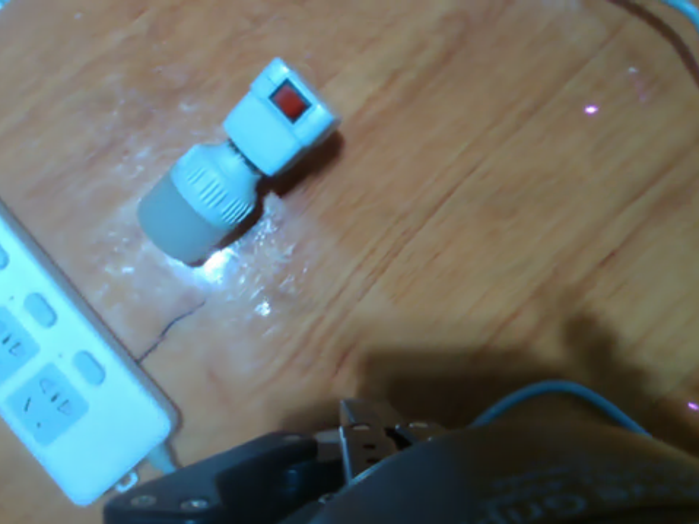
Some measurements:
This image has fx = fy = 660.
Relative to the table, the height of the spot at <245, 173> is 0.05 m.
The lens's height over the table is 0.40 m.
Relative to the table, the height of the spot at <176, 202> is 0.05 m.
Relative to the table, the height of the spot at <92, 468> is 0.03 m.
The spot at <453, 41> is 0.00 m above the table.
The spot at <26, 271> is 0.03 m above the table.
